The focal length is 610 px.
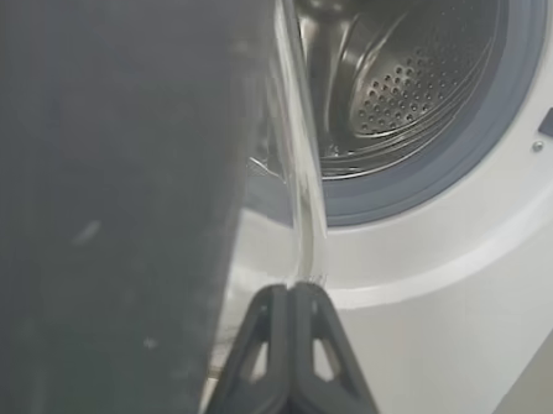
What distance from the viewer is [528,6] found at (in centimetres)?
42.1

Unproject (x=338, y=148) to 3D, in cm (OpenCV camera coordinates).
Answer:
(5.4, -5.0, 52.7)

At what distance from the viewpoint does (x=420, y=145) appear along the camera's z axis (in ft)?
1.620

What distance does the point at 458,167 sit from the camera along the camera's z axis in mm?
486

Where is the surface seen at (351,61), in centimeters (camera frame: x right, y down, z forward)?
(6.4, -12.4, 51.8)

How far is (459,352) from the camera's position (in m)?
0.561

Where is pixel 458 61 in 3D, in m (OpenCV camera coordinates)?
(0.141, -0.113, 0.467)

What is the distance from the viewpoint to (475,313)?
1.758 feet

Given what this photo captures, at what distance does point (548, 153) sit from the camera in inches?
18.64

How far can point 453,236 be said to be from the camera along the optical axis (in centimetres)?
51.6

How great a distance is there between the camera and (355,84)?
514 mm

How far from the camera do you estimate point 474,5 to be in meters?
0.449
